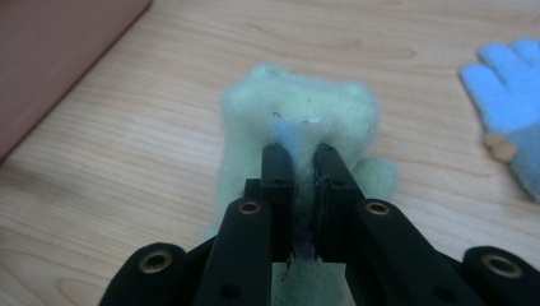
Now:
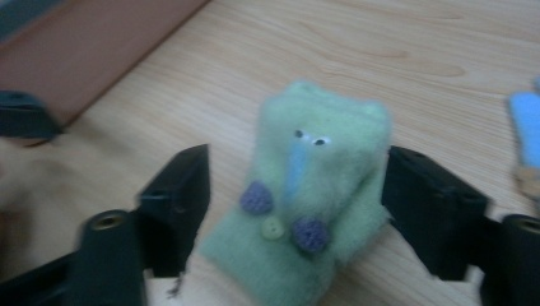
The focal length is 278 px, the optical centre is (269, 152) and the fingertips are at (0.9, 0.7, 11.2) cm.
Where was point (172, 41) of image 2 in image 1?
[109, 59]
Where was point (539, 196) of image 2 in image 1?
[510, 160]
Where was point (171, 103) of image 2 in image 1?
[119, 128]
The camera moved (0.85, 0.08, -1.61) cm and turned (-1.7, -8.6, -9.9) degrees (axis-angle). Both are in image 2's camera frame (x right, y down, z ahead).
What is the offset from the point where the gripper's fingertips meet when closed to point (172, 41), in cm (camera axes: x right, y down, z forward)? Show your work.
Same point in image 1: (109, 59)
Lens distortion: small
With the camera's turn undone = (109, 59) rotated by (1.7, 8.6, 9.9) degrees = (176, 35)
Parallax in y = 35 - 41 = -6 px, too small to triangulate
Estimated depth ≈ 26.2 cm
Right of the camera ≈ -9.2 cm
Down from the camera ≈ -10.6 cm
Offset = (right, down, depth) - fingertips = (-9.2, -10.6, 26.2) - (0.9, 0.7, 11.2) = (-10.1, -11.3, 15.0) cm
Between the fingers? no
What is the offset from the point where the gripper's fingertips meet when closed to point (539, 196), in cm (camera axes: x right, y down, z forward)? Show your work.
Same point in image 1: (510, 160)
Lens distortion: small
With the camera's turn undone = (510, 160) rotated by (1.7, 8.6, 9.9) degrees = (588, 204)
Parallax in x = 588 - 539 = 49 px
Pixels from centre = 588 - 269 = 319 px
Depth = (focal length × move right - pixels from centre × move ahead) / parallax = (278 × 0.85 - 319 × (-1.61)) / 49 = (236.3 - (-513.59)) / 49 = 749.89 / 49 = 15.3 cm
Right of the camera ≈ 15.0 cm
Down from the camera ≈ 2.5 cm
Offset = (right, down, depth) - fingertips = (15.0, 2.5, 15.3) - (0.9, 0.7, 11.2) = (14.1, 1.8, 4.1) cm
Between the fingers? no
